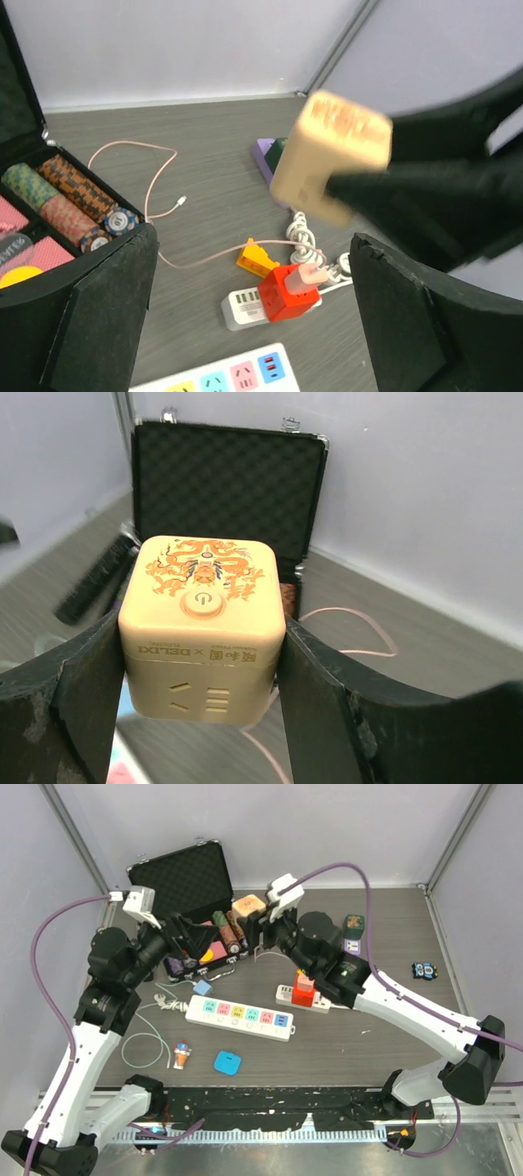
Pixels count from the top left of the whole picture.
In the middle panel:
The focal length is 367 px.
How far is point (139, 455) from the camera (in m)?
0.587
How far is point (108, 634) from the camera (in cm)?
12.0
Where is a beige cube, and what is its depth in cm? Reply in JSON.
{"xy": [202, 623], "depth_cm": 11.9}
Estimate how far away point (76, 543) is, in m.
0.712
